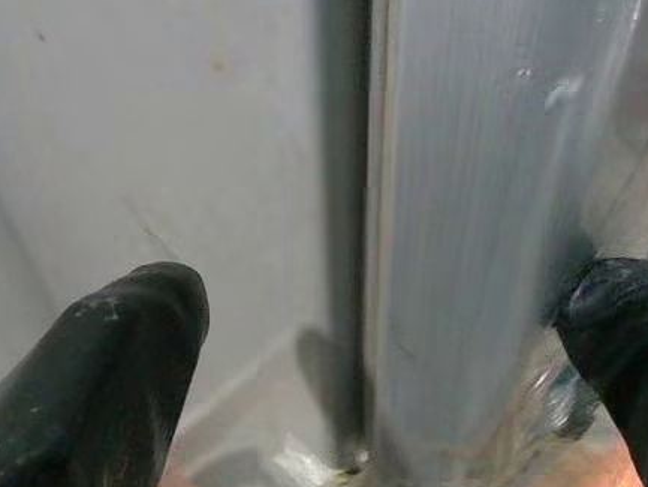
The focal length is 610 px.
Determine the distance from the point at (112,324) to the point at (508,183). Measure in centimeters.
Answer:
5.5 cm
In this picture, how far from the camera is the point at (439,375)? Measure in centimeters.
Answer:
11.2 cm
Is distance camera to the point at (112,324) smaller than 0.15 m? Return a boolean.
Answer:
true
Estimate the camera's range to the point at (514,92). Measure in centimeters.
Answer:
7.5 cm
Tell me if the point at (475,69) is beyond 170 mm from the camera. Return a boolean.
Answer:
false
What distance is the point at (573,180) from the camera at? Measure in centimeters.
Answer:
8.5 cm
